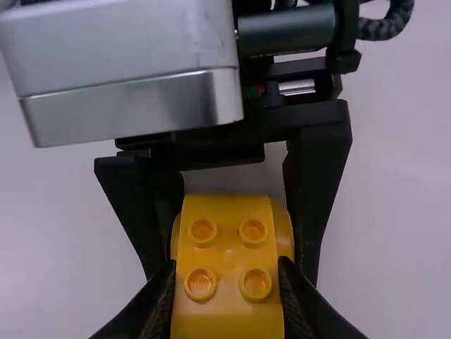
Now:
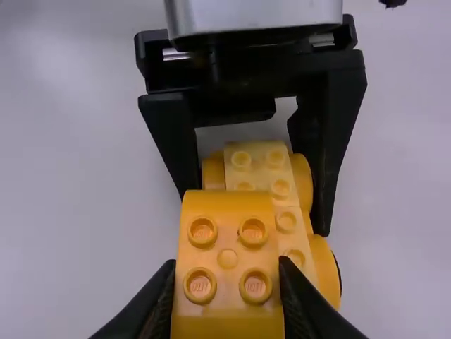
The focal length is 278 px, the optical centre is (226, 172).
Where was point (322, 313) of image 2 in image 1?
on the gripper
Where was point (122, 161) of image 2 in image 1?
hidden
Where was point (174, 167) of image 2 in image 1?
moved
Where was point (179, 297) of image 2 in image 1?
moved
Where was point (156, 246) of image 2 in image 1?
hidden
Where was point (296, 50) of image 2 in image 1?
moved
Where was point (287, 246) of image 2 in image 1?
hidden
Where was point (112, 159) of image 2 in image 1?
hidden
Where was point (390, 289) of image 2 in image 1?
out of view
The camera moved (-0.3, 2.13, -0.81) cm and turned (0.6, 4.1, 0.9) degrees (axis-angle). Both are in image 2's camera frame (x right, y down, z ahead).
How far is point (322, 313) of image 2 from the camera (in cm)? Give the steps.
Match in image 1: it moves with the camera, so can't triangulate
Estimated depth ≈ 5.9 cm
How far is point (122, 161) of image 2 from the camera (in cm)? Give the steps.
Match in image 1: hidden, so can't triangulate
Estimated depth ≈ 18.1 cm
